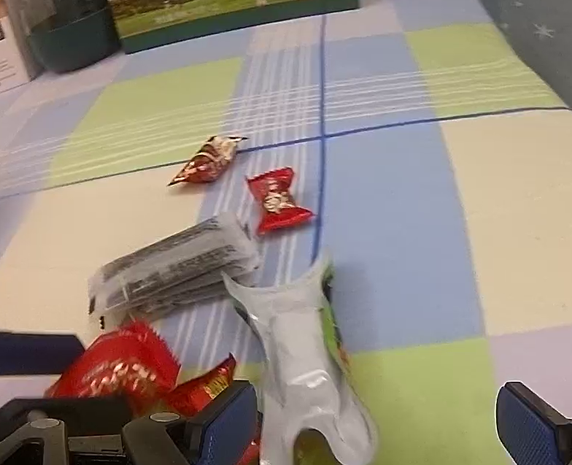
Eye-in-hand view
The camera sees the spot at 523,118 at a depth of 32 cm.
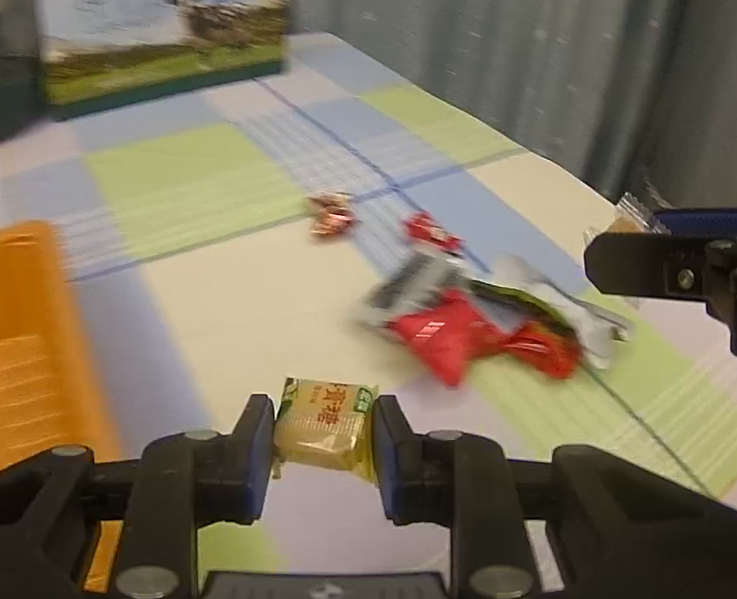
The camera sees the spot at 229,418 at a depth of 32 cm.
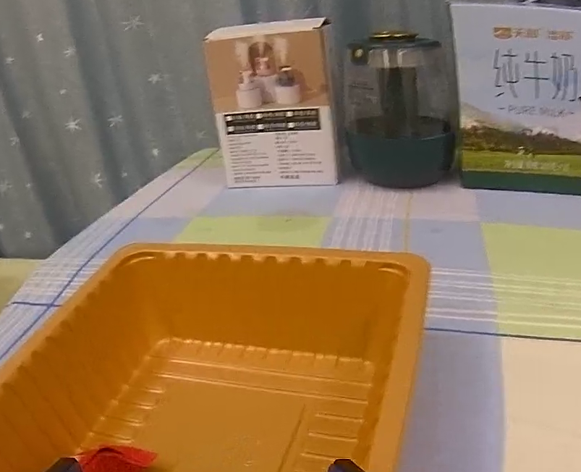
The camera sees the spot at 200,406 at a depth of 32 cm.
